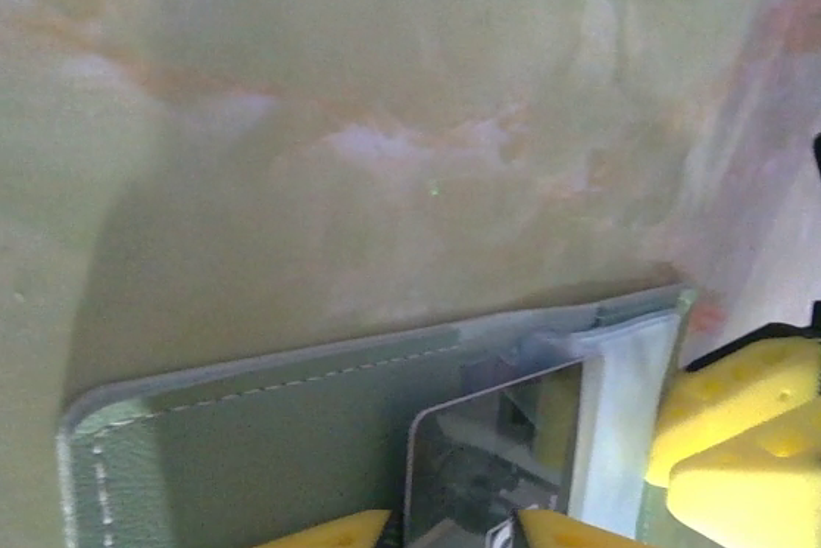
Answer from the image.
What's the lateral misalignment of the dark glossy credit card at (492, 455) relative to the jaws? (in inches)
0.3in right

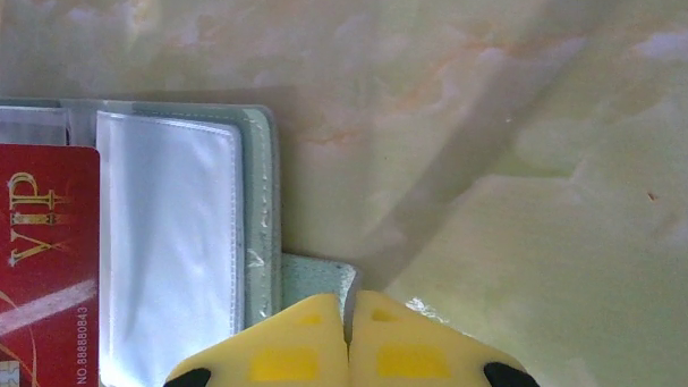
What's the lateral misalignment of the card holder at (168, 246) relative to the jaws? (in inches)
2.1in left

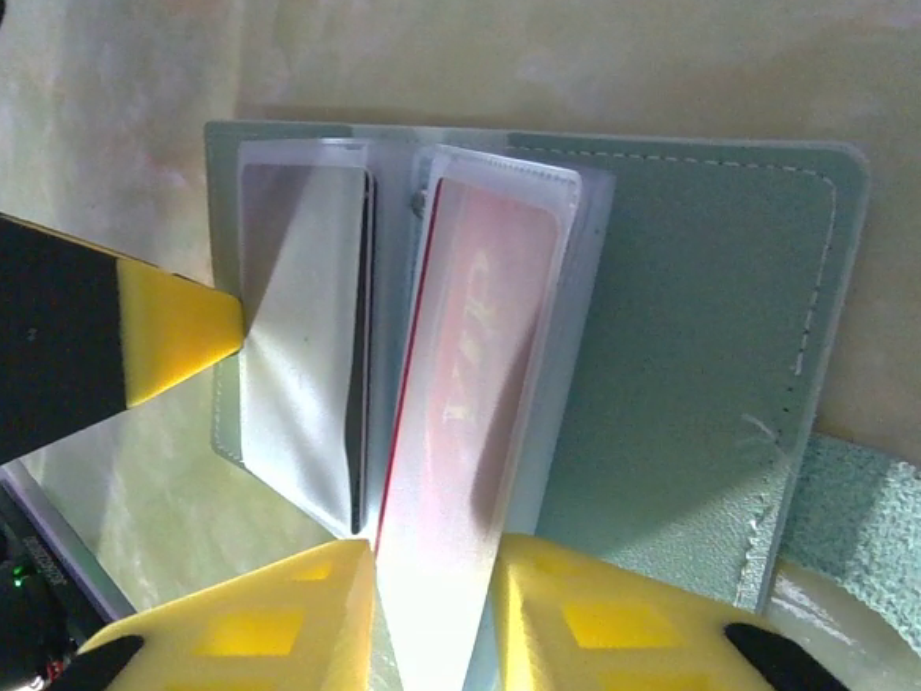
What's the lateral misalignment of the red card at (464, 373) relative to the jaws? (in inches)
0.2in right

